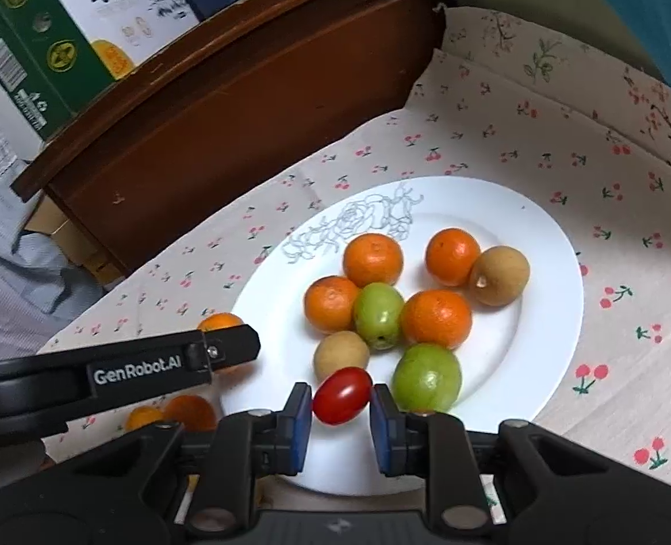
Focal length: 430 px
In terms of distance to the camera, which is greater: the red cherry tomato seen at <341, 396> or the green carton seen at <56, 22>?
the green carton
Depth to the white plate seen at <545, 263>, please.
19.7 centimeters
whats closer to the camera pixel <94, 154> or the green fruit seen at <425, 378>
the green fruit seen at <425, 378>
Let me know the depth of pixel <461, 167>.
30.0 centimeters
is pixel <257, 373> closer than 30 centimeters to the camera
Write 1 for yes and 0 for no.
1
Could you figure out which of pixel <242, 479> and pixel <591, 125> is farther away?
pixel <591, 125>
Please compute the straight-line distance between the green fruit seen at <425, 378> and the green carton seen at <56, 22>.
41.1 centimeters
